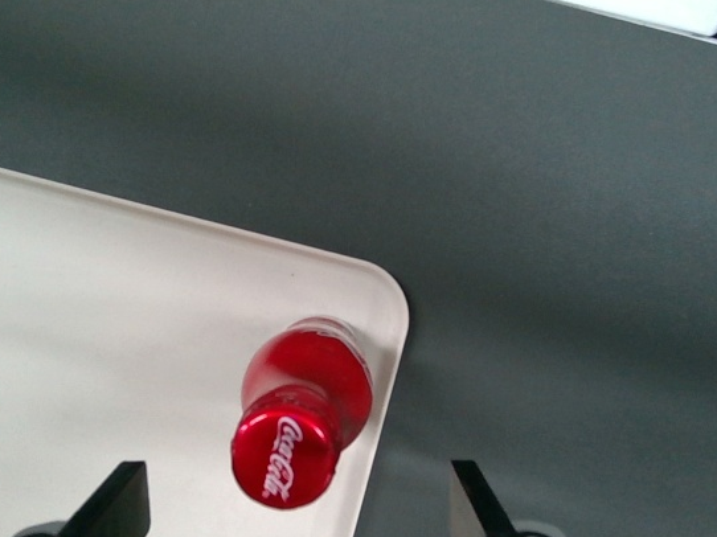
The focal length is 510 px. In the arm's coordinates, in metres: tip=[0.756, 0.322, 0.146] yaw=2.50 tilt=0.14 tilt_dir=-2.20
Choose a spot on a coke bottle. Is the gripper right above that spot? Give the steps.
Coke bottle: at (299, 421)
Where the gripper would land: (293, 470)
Offset right in the image ≈ 0.004 m
Offset up in the image ≈ 0.020 m
Image right, in the arm's axes = (cos(yaw), sin(yaw)) = (cos(2.50), sin(2.50)) = (-0.801, 0.598)
Image up, in the arm's axes = (-sin(yaw), cos(yaw)) = (-0.598, -0.801)
Move = offset right × image right + offset up × image up = 0.004 × (-0.801, 0.598) + 0.020 × (-0.598, -0.801) = (-0.015, -0.014) m
Target = tip + move = (0.756, 0.322) + (-0.015, -0.014) = (0.741, 0.308) m
Length of the move = √((-0.015)² + (-0.014)²) = 0.021 m
Lined up (within 0.02 m)? 0.021 ≥ 0.02, so no
